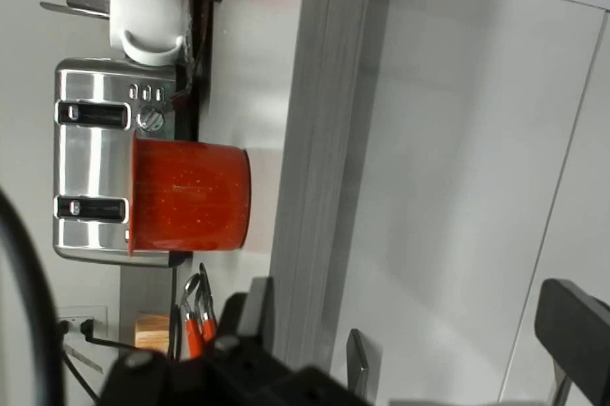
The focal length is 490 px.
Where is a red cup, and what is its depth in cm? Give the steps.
Location: (189, 207)
Endpoints: (132, 196), (249, 200)
Size in pixels = √((249 - 132)² + (200 - 196)²) = 117 px
True size ≈ 7.6 cm
Depth = focal length · true size / size in pixels = 490 · 7.6 / 117 = 31.8 cm
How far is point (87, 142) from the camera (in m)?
0.59
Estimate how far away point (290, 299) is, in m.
0.30
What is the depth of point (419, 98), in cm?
33.3
